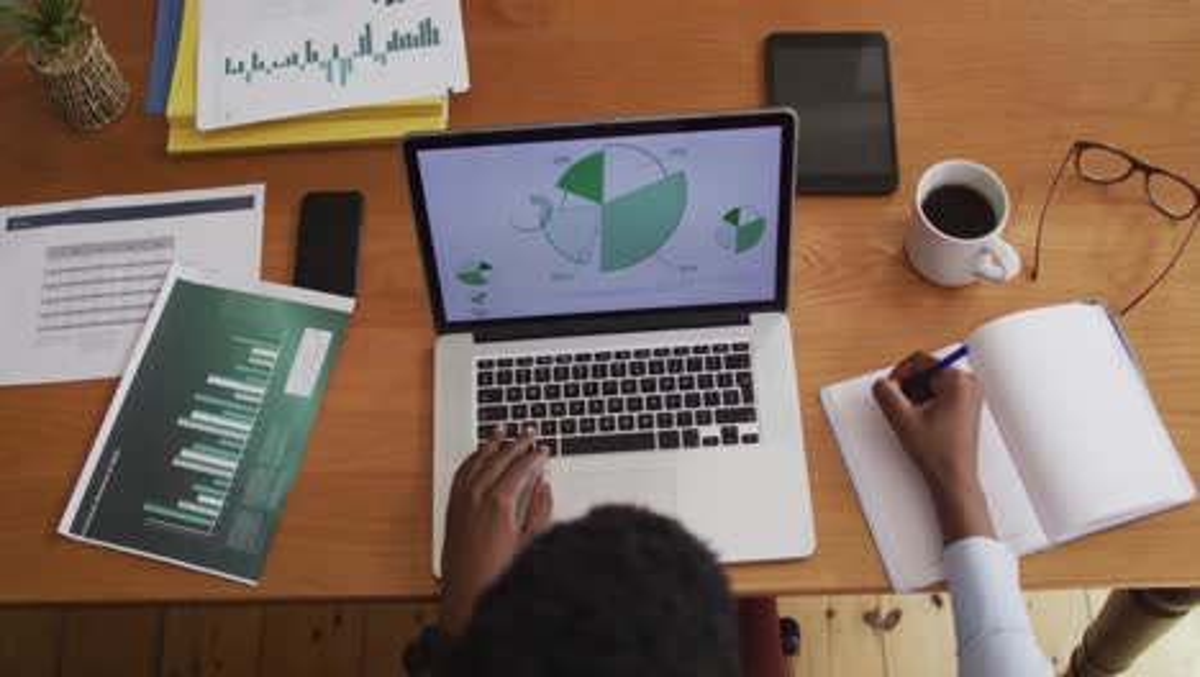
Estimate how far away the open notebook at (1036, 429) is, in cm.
88.8
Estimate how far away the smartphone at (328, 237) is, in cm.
102.6
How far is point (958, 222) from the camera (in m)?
0.946
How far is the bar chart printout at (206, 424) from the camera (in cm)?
95.2
